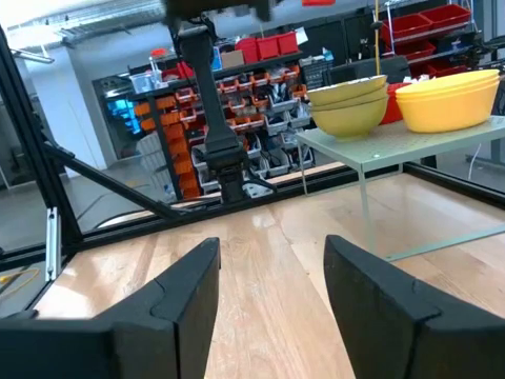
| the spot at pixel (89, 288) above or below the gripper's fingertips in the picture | Below |
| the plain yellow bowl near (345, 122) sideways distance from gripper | Right by 14.5 cm |
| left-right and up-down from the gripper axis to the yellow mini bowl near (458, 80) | Right by 25.3 cm, up by 3.8 cm |
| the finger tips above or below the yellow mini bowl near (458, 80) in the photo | Below |
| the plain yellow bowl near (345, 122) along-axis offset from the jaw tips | 39.4 cm |
